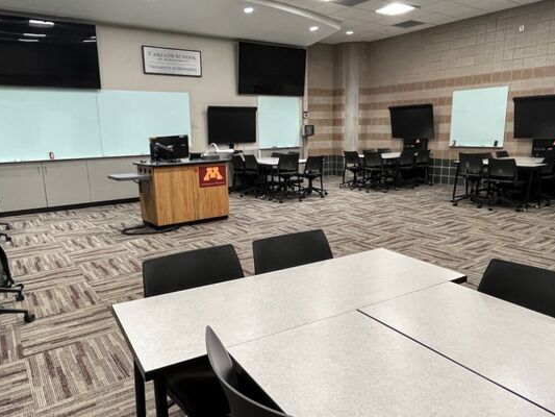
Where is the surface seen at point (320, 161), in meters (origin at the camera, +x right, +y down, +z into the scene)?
(0.83, -0.92, 7.56)

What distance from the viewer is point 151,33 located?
7.46 m

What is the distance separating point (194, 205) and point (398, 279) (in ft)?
14.0

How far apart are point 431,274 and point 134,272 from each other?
118 inches

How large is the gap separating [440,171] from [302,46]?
445 cm

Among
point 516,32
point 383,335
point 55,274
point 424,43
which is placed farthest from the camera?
point 424,43

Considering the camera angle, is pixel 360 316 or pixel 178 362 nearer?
pixel 178 362

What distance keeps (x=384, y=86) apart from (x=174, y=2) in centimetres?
605

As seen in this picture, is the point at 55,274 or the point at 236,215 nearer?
the point at 55,274

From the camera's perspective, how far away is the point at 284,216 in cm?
618

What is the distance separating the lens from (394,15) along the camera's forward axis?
7.77 metres

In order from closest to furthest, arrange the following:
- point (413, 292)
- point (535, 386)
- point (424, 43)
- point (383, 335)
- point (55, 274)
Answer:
1. point (535, 386)
2. point (383, 335)
3. point (413, 292)
4. point (55, 274)
5. point (424, 43)

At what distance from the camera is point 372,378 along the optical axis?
3.27 ft

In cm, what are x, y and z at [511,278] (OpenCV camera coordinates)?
(96, 29, 160)

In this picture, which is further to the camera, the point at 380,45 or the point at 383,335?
the point at 380,45

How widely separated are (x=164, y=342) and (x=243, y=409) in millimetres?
472

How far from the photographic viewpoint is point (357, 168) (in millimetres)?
8731

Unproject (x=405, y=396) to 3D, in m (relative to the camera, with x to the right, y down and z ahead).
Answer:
(0.31, 0.45, 0.93)

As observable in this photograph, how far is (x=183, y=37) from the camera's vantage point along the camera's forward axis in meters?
7.85

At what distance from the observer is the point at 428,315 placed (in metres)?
1.36

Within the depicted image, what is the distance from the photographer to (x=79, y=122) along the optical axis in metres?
6.94

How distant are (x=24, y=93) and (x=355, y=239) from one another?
587 centimetres

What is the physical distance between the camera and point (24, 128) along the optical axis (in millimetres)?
6494
